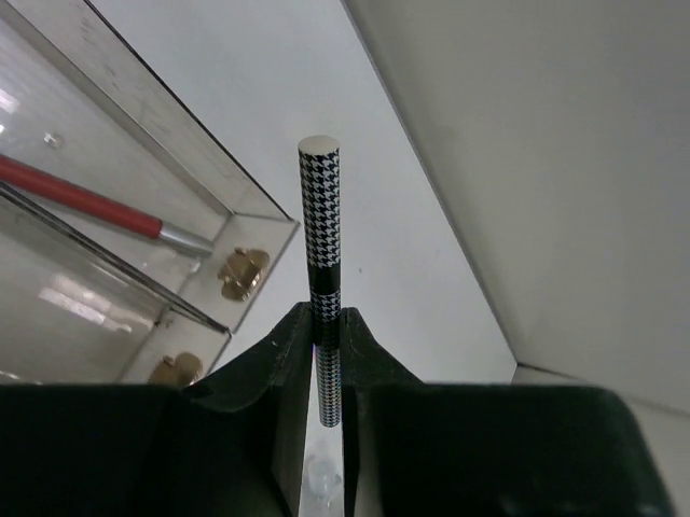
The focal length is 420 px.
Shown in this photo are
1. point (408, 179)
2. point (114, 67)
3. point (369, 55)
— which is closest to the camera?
point (114, 67)

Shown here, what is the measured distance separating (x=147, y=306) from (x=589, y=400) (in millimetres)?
266

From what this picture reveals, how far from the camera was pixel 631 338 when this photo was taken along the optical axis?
65.5cm

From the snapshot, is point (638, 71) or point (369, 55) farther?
point (369, 55)

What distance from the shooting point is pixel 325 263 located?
11.3 cm

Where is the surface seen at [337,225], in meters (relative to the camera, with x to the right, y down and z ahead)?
(-0.001, -0.010, 0.109)

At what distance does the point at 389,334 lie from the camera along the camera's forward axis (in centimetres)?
49.0

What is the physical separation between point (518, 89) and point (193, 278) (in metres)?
0.315

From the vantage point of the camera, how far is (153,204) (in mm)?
251

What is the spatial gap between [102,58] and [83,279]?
114 mm

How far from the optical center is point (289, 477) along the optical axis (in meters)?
0.092

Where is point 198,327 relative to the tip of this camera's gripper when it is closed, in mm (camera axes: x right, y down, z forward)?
(-80, 21, 103)

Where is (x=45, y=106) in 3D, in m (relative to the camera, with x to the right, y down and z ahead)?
(-0.143, -0.077, 0.202)

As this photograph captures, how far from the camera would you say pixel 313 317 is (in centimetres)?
13.0

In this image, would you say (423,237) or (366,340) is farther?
(423,237)

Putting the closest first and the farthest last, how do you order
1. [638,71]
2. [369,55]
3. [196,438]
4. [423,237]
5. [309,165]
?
[196,438] < [309,165] < [638,71] < [369,55] < [423,237]

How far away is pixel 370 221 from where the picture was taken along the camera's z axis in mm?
423

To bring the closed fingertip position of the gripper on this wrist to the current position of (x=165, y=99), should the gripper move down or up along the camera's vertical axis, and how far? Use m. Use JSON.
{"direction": "up", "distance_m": 0.096}

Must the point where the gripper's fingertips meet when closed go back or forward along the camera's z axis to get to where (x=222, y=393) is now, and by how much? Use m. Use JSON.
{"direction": "back", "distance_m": 0.077}

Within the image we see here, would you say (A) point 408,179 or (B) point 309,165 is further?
(A) point 408,179

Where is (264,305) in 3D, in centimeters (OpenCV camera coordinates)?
(-6.1, 3.2, 33.6)

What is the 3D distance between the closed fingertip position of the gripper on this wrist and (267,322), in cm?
20.2

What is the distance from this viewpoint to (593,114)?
13.99 inches

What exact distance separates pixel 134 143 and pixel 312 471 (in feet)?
1.061

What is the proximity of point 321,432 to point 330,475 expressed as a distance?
41mm

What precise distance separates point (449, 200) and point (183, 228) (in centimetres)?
38.2

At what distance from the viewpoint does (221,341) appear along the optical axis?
23.5cm
